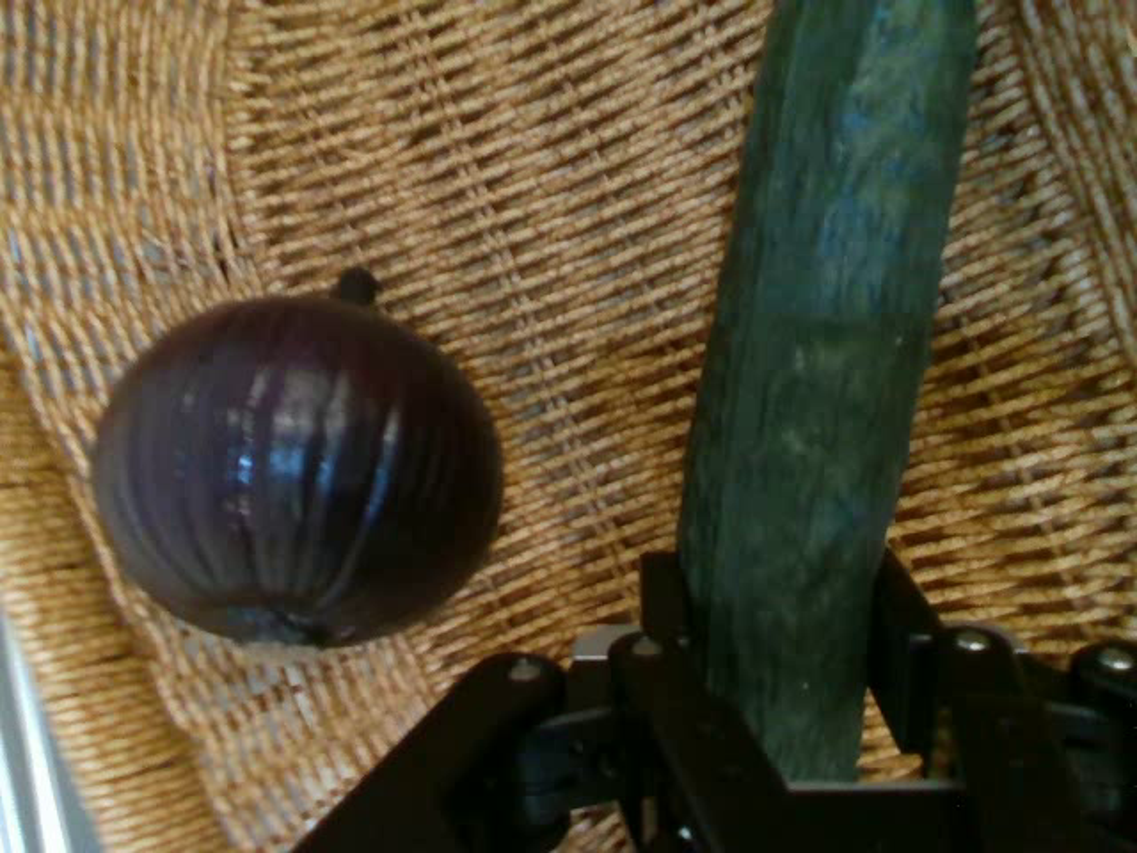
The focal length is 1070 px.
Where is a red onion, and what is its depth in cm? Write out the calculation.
Position in the image: (299, 466)
Endpoints: (102, 524), (491, 419)
Apparent size = √((491 - 102)² + (524 - 419)²) = 403 px
Physical size ≈ 7.6 cm
Distance from the camera = focal length × physical size / apparent size = 1070 × 7.6 / 403 = 20.2 cm
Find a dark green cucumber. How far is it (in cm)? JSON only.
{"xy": [826, 356], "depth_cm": 17.6}
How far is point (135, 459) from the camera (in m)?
0.197
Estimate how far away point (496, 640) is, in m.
0.259
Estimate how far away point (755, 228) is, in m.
0.185
